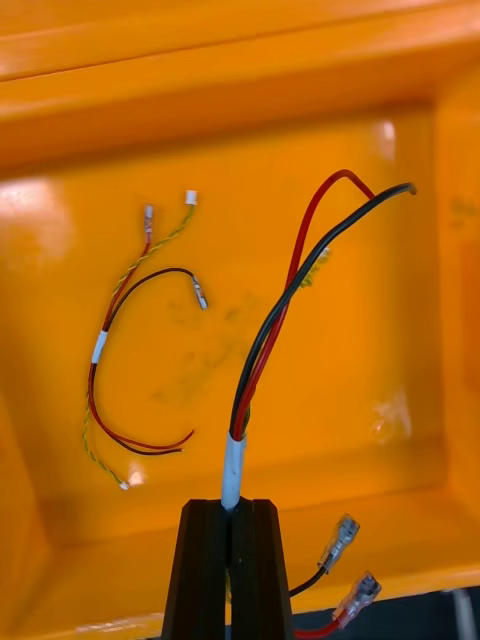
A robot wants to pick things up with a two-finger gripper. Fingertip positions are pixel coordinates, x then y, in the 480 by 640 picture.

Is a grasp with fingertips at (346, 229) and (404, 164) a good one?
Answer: No

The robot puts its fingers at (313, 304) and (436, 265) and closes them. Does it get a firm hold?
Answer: No

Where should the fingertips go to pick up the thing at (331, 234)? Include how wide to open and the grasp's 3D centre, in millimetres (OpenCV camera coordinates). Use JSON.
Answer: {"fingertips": [[344, 185], [373, 235]], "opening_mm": 33, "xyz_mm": [72, -62, 224]}

